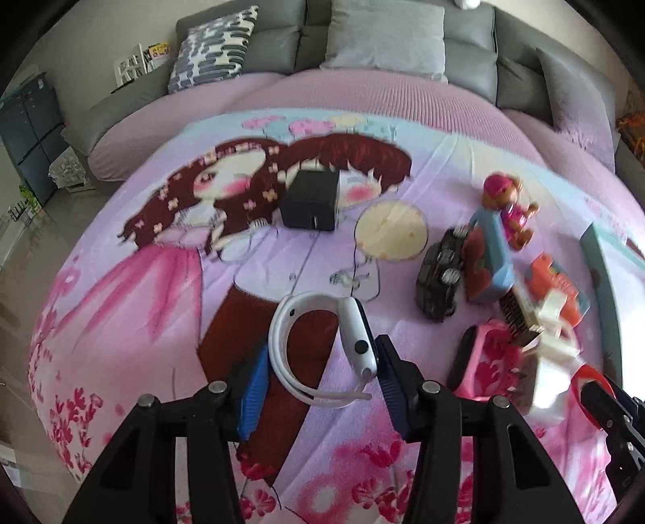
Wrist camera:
* **larger camera distance the surface at [311, 342] or the surface at [332, 120]:** The surface at [332, 120]
* **the surface at [166, 108] vs the surface at [154, 344] depth delta:** 426 mm
* **the surface at [311, 342] → the surface at [332, 120] length:** 313 mm
* **straight-line distance the surface at [506, 210] to the surface at [166, 108]:** 949 mm
* **the surface at [210, 285]–the surface at [154, 344] distance:** 62 mm
* **the surface at [506, 210] z-depth:** 174 mm
